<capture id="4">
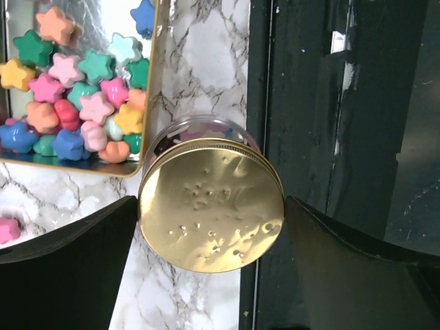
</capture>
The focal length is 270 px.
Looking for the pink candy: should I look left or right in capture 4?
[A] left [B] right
A

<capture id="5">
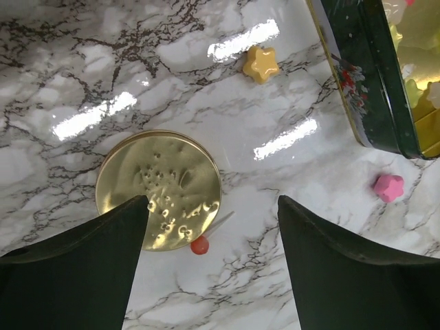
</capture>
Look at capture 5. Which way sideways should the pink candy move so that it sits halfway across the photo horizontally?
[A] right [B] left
B

